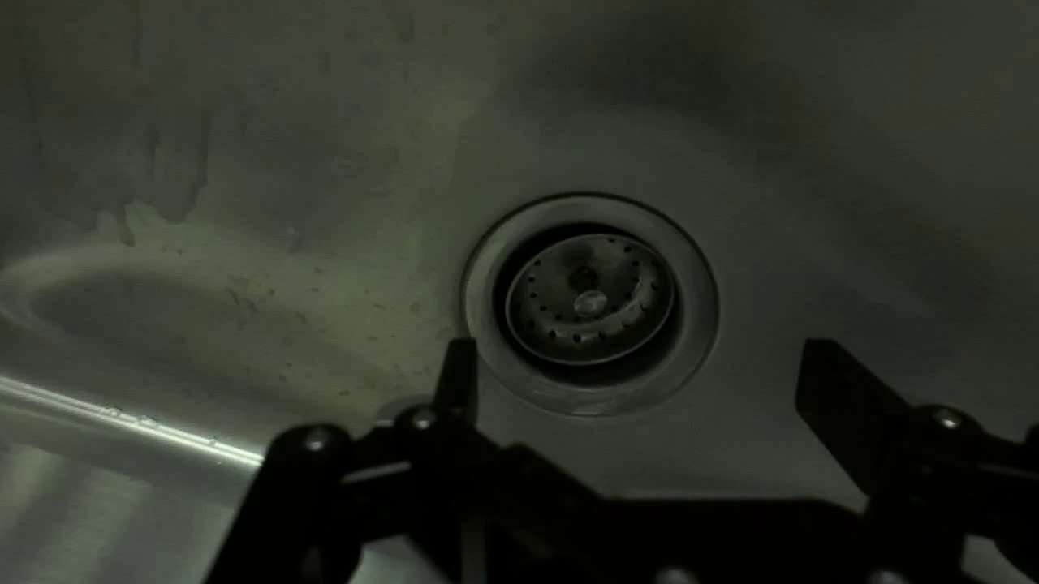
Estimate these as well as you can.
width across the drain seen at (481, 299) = 117 mm
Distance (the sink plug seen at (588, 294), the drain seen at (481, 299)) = 51 mm
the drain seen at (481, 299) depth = 276 mm
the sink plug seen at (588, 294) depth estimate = 281 mm
